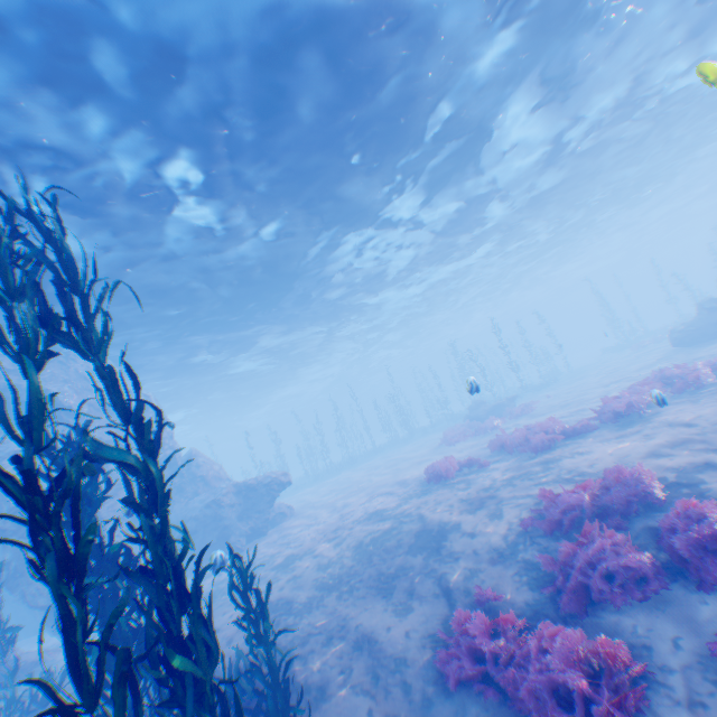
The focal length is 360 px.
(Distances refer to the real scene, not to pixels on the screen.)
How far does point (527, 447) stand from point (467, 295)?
111 feet

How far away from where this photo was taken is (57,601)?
3.15 meters

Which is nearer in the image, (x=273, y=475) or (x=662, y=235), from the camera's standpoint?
(x=273, y=475)

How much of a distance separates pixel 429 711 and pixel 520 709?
4.41ft

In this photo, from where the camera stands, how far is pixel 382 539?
10484 millimetres

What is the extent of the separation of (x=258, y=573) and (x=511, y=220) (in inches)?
1056

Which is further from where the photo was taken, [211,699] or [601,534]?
[601,534]

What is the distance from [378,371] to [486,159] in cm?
6188

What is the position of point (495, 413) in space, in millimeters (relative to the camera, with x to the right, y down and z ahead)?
(9959, 4024, 26016)

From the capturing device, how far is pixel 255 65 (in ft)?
30.6

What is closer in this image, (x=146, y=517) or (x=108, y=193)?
(x=146, y=517)

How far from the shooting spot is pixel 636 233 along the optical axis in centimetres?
4881

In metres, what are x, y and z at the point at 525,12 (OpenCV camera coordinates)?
(5.13, -10.58, 10.98)

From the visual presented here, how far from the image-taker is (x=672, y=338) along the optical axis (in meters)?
22.1

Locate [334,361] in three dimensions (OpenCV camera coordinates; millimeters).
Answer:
(-3309, 385, 49250)

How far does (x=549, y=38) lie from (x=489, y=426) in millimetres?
17292

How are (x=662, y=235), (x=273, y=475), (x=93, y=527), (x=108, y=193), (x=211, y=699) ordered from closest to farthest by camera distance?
(x=93, y=527), (x=211, y=699), (x=108, y=193), (x=273, y=475), (x=662, y=235)

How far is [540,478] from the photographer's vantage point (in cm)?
979

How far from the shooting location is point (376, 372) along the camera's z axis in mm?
79250

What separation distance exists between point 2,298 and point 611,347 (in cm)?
4781

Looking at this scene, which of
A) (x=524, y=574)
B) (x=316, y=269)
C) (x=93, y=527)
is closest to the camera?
(x=93, y=527)

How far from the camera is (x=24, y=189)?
4586mm

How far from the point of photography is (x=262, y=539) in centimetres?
1738
